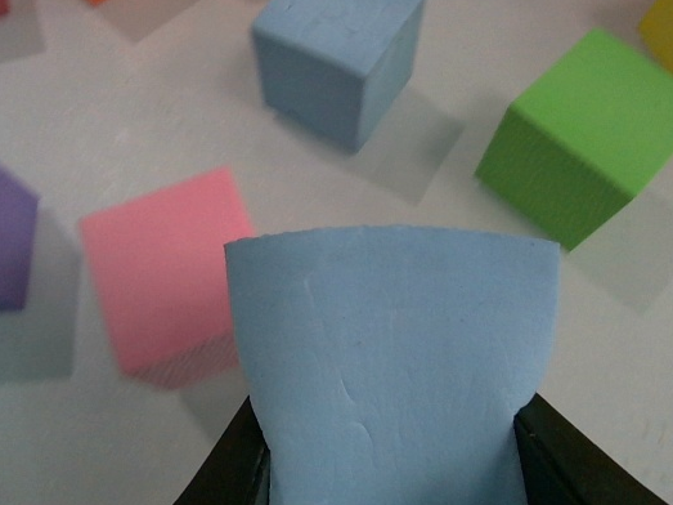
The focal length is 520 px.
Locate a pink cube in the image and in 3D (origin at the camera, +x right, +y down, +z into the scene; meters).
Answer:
(164, 269), at (-0.060, 0.006, 0.177)

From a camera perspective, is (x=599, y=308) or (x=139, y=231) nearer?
(x=139, y=231)

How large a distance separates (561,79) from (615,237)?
3.60 inches

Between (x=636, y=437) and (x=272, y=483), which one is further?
(x=636, y=437)

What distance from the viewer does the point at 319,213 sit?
258 mm

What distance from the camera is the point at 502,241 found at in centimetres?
8.5

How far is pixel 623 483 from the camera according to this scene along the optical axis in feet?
0.222

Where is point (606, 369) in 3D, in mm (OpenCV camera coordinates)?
(122, 53, 234)

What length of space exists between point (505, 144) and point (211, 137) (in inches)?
5.89

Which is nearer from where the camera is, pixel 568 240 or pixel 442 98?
pixel 568 240

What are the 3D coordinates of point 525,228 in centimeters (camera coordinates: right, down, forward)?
(9.3, -1.2, 25.6)

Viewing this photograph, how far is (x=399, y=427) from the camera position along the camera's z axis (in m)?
0.077

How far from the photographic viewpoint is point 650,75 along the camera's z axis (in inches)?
8.48

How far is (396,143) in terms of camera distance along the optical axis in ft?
0.901

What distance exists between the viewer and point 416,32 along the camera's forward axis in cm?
25.1

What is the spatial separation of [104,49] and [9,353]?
17.9cm

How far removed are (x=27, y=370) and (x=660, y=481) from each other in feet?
0.916

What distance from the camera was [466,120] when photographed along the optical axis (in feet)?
0.924
